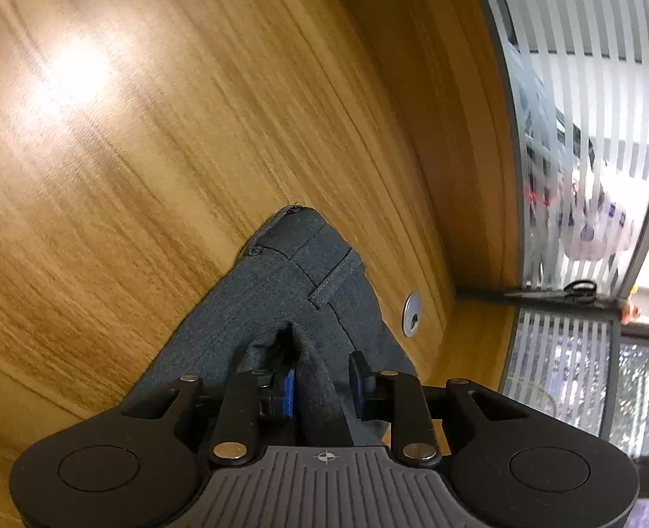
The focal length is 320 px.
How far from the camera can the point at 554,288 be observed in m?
0.463

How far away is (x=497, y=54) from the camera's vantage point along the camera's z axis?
25.8 centimetres

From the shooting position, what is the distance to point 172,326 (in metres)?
0.150

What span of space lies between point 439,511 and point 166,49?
19.8cm

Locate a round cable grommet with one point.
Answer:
(411, 320)

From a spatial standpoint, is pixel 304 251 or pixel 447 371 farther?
pixel 447 371

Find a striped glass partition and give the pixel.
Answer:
(588, 109)

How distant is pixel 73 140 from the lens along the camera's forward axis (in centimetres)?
9.8

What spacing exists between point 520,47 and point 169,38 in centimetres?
34.4

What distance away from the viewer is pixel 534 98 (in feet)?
0.931

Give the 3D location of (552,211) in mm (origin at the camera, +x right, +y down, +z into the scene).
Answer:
(329, -78, 380)

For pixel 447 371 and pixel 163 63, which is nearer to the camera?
pixel 163 63

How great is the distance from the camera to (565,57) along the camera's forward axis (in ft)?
0.742

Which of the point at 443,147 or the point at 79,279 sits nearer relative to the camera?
the point at 79,279

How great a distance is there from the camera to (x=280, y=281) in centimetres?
18.6

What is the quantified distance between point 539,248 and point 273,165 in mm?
445

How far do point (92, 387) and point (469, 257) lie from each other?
534mm

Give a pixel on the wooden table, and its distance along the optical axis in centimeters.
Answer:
(157, 152), 13.3 centimeters

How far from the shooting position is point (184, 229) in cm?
15.2

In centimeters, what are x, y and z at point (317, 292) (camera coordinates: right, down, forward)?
(-0.4, 1.8, 19.9)
